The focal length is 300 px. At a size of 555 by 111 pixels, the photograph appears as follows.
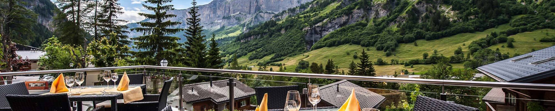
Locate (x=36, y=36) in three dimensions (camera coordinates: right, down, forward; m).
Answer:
(-39.05, -3.05, 48.41)

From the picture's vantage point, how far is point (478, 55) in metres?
72.8

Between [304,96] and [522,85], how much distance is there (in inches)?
67.6

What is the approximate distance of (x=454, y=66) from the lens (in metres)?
72.8

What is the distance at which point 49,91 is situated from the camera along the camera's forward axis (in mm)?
3797

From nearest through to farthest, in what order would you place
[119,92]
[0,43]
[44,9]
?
[119,92]
[0,43]
[44,9]

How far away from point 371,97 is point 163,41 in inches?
1009

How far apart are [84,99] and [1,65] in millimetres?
23352

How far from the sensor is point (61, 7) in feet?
92.8

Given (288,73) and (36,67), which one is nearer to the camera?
(288,73)

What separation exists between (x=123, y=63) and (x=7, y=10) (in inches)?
462

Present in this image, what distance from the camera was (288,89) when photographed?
3086mm

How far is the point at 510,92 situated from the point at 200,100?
3.87 metres

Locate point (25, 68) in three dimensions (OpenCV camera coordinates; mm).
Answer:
(-24030, 1224, 28453)

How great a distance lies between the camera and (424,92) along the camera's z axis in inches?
101

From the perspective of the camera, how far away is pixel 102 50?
60.1 feet

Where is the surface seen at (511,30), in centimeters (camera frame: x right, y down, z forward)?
(6100, -640, 7781)

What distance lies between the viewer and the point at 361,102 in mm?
2605

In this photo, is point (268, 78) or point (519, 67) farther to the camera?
point (519, 67)

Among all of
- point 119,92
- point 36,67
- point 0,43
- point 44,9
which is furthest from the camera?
point 44,9

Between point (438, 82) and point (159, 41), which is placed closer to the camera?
point (438, 82)

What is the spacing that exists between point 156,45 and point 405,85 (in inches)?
1010

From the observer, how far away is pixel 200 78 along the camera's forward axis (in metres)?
4.52
